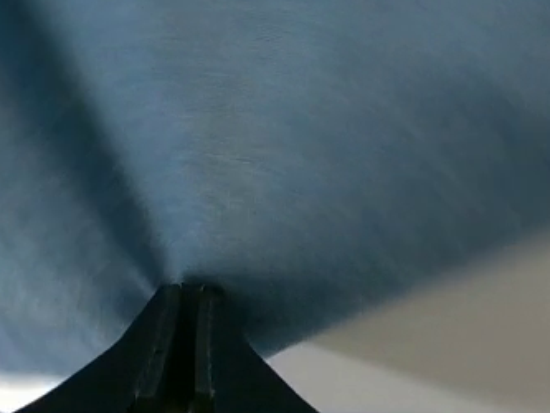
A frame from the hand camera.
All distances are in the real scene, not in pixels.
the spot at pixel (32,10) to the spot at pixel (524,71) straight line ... 9.2 cm
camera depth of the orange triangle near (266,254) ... not in frame
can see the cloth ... yes
